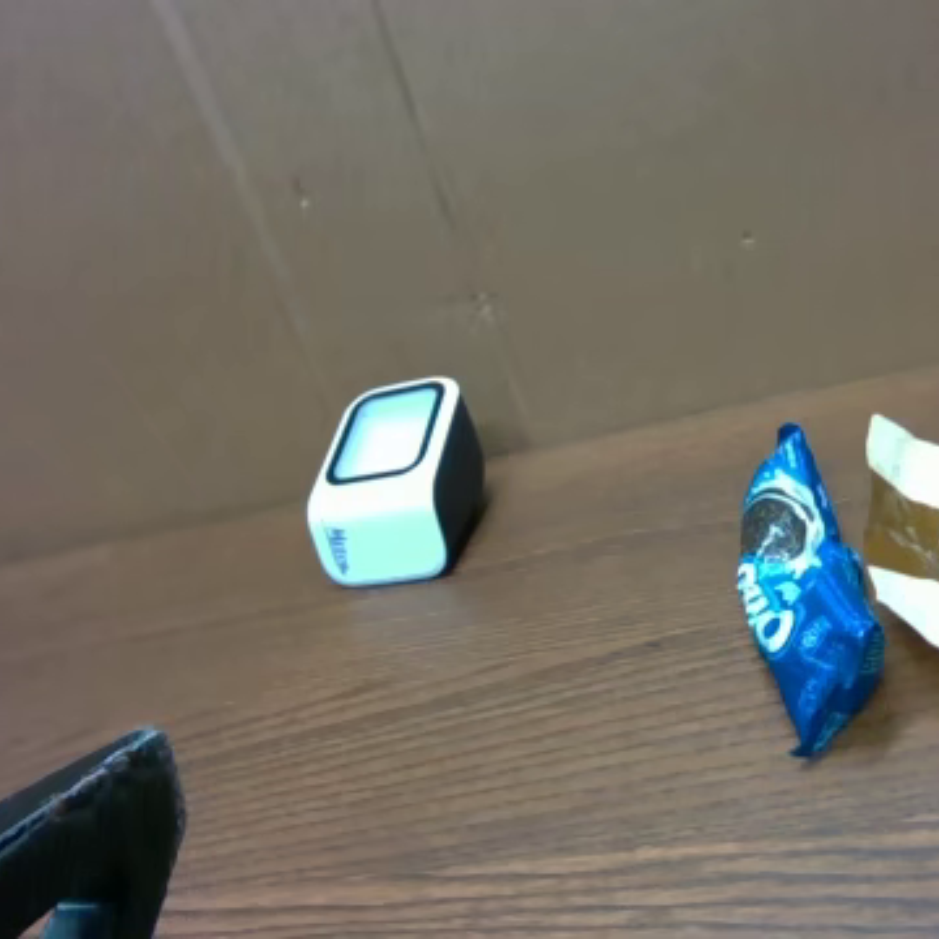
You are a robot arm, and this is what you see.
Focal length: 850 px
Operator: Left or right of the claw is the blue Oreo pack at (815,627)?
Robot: right
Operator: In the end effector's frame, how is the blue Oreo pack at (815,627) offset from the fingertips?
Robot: right: 8.7 centimeters / down: 11.9 centimeters / forward: 19.8 centimeters
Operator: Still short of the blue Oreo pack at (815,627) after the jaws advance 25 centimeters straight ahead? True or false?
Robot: false
